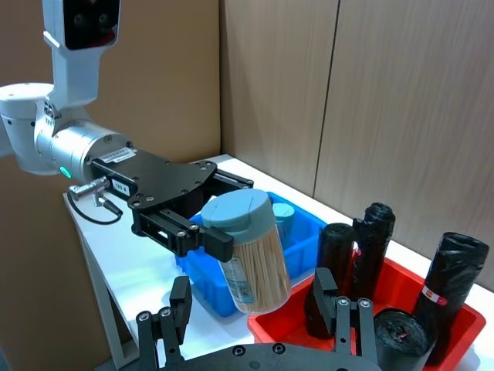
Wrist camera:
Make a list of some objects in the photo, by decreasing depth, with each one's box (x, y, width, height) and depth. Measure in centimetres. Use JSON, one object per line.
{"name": "jar with teal lid", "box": [272, 203, 23, 47], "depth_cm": 53.5}
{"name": "red plastic bin", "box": [249, 259, 237, 112], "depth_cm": 43.7}
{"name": "blue plastic bin", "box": [176, 192, 150, 125], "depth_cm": 41.5}
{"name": "black garbage bag roll", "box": [349, 203, 46, 97], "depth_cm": 40.5}
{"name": "black garbage bag roll", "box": [304, 223, 51, 116], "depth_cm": 34.4}
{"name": "black garbage bag roll", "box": [413, 233, 76, 132], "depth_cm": 33.1}
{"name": "black garbage bag roll", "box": [374, 308, 63, 63], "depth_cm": 22.6}
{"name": "jar with teal lid", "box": [201, 189, 90, 125], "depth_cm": 21.0}

